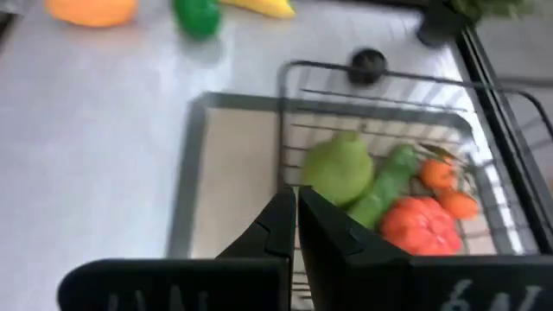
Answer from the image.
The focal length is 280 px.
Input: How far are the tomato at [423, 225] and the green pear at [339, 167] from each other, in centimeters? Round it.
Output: 11
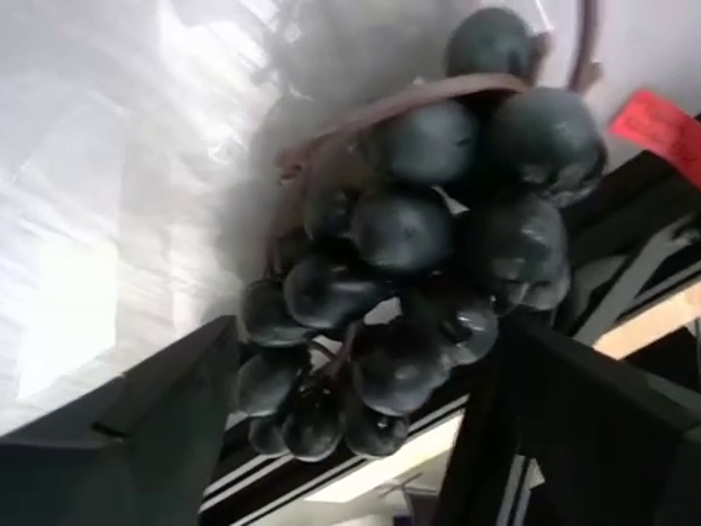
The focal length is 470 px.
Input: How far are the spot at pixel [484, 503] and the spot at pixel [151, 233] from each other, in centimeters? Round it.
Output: 13
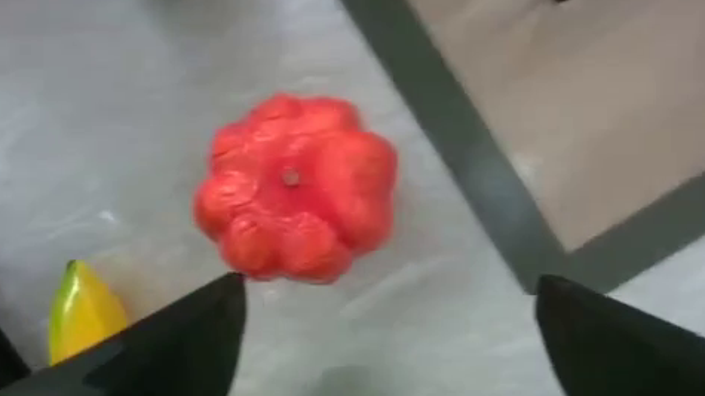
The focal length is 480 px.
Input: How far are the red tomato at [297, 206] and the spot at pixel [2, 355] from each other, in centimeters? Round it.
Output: 18
